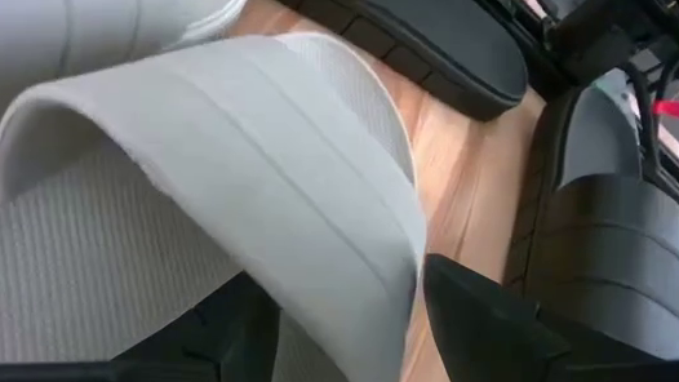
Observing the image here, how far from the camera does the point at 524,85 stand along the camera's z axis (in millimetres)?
275

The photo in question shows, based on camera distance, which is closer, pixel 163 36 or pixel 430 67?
pixel 163 36

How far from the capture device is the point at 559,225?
19.6 cm

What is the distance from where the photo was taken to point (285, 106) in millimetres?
100

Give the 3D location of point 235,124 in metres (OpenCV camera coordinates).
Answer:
(-0.022, -0.014, 0.087)

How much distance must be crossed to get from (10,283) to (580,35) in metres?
0.368

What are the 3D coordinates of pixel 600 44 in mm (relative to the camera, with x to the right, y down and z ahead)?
(188, -106, 311)

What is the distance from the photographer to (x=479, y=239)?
217mm

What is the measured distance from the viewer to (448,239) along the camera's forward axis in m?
0.204

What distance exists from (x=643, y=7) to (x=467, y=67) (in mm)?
149

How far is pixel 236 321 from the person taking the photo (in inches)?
2.76

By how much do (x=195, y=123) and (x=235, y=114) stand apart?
0.034ft

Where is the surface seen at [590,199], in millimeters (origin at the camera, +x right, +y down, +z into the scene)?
(112, 4, 192)

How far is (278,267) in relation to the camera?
8.0cm

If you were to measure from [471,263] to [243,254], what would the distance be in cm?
15.4

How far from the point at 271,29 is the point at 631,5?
252 mm

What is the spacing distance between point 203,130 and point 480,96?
0.678 feet

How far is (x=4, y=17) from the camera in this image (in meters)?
0.076

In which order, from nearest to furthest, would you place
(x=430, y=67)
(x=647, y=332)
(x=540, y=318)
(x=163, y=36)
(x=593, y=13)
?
(x=540, y=318) → (x=163, y=36) → (x=647, y=332) → (x=430, y=67) → (x=593, y=13)

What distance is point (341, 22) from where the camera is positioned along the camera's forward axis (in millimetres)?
214

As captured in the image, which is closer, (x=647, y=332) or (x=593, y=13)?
(x=647, y=332)

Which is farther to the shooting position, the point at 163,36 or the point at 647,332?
the point at 647,332

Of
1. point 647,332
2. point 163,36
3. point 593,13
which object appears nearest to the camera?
point 163,36
